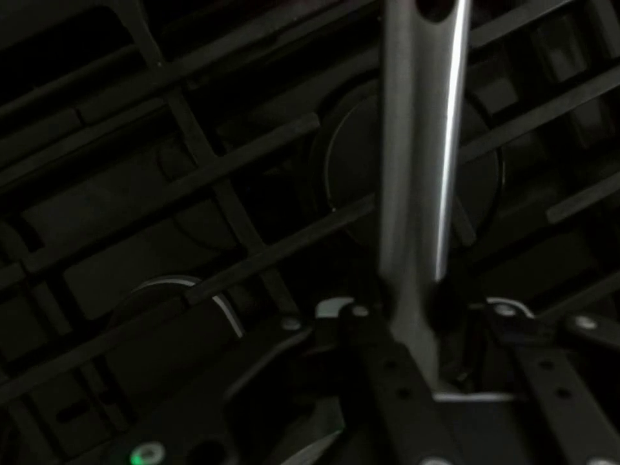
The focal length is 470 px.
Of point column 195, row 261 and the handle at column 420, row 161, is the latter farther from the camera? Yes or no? No.
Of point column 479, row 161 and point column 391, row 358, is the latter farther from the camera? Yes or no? No.
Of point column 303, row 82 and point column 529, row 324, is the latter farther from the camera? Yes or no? No.
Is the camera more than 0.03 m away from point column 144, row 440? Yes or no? Yes.
